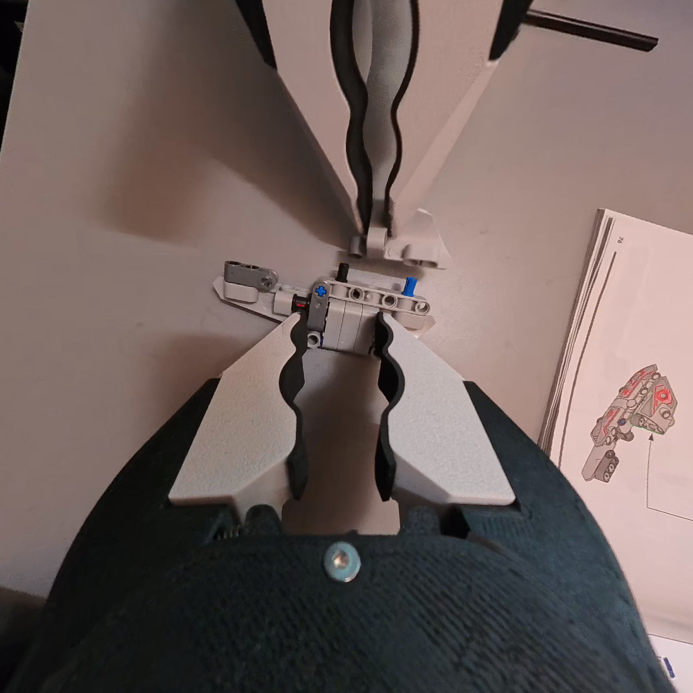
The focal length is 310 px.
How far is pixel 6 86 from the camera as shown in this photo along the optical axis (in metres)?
0.160

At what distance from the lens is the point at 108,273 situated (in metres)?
0.150

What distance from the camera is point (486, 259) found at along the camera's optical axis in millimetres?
162

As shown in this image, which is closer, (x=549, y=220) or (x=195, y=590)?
(x=195, y=590)

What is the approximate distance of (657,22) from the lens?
165mm

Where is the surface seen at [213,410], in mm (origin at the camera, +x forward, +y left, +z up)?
(81, 35, -17)

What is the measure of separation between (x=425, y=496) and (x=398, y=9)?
22.3cm

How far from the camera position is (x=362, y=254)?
15.2 cm

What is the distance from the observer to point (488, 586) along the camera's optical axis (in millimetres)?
48

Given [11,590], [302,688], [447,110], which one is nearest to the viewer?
[302,688]

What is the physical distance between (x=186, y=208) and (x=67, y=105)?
2.93 inches

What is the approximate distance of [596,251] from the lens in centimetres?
16.4

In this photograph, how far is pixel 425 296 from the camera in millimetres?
160

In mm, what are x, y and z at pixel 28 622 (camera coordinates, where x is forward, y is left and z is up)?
(148, 153, -132)

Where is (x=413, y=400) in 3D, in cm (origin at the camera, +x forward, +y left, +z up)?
(8.6, -1.8, -1.5)

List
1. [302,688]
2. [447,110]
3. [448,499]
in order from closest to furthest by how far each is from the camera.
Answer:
[302,688] → [448,499] → [447,110]

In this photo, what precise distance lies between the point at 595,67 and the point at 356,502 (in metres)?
0.258

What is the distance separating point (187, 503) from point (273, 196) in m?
0.142

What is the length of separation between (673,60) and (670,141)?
0.139 ft

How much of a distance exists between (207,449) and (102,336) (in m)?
0.121

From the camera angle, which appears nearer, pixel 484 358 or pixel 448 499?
pixel 448 499

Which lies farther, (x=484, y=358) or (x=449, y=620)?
(x=484, y=358)

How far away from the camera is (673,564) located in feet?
0.508
